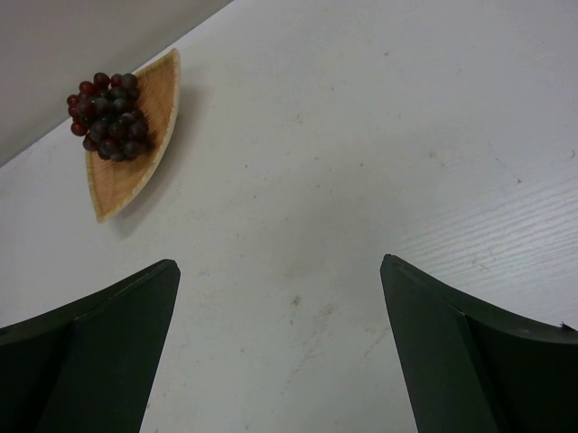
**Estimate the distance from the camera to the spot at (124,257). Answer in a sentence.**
Its depth is about 44.7 cm.

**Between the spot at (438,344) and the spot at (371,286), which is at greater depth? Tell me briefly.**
The spot at (371,286), by depth.

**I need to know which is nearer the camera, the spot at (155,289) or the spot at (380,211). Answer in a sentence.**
It looks like the spot at (155,289) is nearer.

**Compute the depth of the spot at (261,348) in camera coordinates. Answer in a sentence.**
It's roughly 31.9 cm from the lens.

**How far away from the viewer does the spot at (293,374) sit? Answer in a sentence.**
It's about 29.8 cm away.

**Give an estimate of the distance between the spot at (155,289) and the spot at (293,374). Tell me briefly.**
Somewhere around 20.8 cm.

